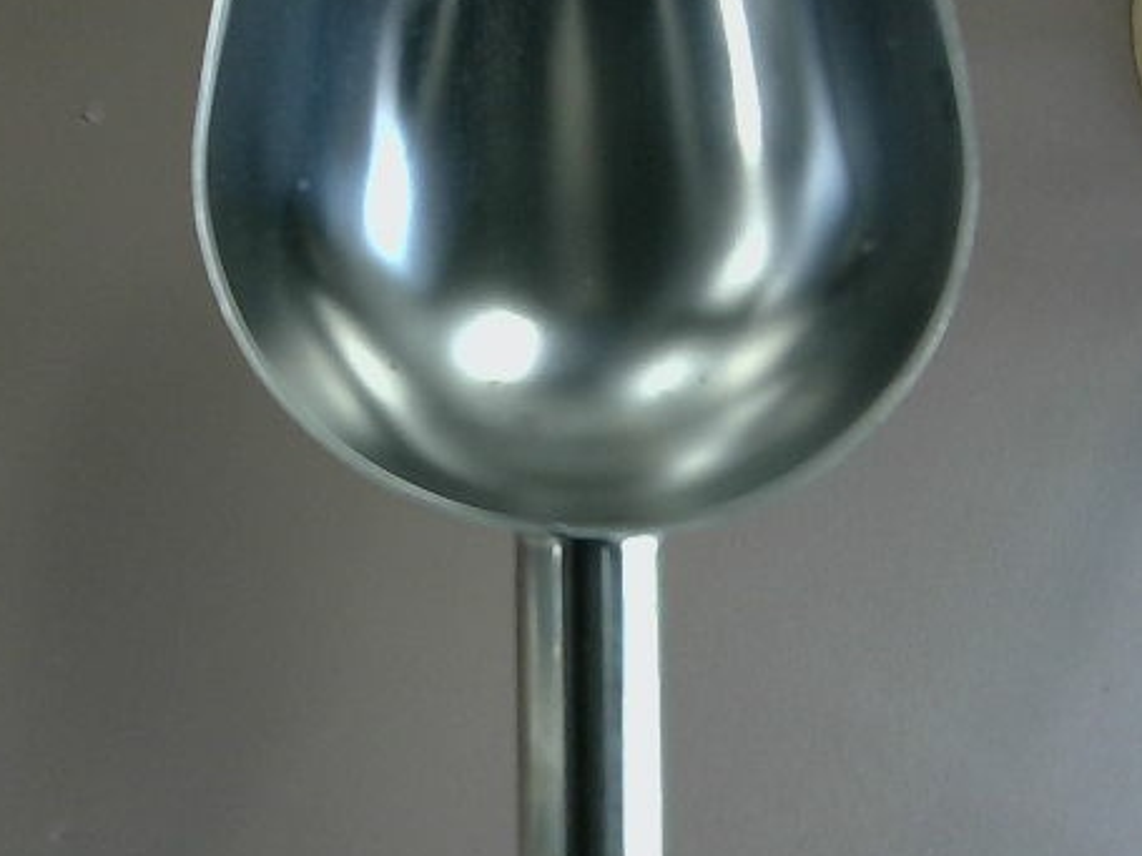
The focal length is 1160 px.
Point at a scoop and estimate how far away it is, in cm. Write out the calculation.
Pixel: (583, 149)
Edges: (269, 386), (904, 386)
Size in the image = 904 - 269 = 635 px
Real size ≈ 7.3 cm
Distance = focal length * real size / size in the image = 1160 * 7.3 / 635 = 13.3 cm
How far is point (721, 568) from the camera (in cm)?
39.1
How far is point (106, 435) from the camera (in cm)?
37.6
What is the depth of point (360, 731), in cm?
38.1
